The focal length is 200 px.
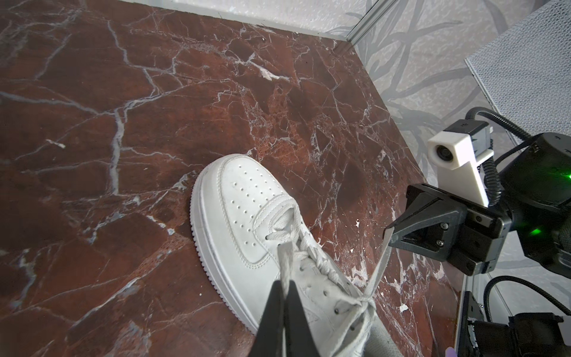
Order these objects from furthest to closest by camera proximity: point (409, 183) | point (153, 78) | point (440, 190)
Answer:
point (409, 183) > point (440, 190) > point (153, 78)

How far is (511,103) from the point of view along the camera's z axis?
494 millimetres

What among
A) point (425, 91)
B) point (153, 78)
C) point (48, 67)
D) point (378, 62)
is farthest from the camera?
point (378, 62)

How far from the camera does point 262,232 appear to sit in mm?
177

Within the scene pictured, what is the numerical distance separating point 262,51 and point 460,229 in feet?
1.268

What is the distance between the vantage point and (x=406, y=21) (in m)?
0.595

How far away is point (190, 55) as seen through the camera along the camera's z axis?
272mm

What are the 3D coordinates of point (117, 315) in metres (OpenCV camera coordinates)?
(-0.128, 0.099, 0.153)

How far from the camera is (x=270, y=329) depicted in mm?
65

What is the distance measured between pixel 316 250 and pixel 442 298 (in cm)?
45.1

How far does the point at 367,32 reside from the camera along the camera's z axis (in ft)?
2.185

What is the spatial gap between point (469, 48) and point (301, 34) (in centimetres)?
45.6

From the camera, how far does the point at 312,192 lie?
318 mm

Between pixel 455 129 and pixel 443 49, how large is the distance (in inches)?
20.72

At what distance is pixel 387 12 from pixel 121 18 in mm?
706

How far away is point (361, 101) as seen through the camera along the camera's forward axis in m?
0.539

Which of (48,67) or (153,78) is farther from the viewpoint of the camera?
(153,78)

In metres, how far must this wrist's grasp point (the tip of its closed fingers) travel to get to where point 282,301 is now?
0.016

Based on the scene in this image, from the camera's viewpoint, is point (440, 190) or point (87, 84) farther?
point (440, 190)

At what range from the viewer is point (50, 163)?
0.160m

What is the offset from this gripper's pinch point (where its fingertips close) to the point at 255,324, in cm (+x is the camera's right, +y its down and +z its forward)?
(-2.5, 7.1, 8.4)

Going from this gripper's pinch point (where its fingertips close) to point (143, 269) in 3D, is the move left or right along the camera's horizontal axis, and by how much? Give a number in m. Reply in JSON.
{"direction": "left", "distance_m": 0.120}

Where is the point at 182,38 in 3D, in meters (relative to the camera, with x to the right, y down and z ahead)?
(-0.139, -0.178, 0.274)

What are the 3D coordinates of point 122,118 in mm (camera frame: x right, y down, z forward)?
(-162, -55, 200)

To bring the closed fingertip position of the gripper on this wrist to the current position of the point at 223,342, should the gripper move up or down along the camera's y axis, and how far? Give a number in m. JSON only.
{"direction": "down", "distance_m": 0.093}

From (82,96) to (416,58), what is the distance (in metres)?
0.772

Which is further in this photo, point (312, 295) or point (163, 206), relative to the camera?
point (163, 206)
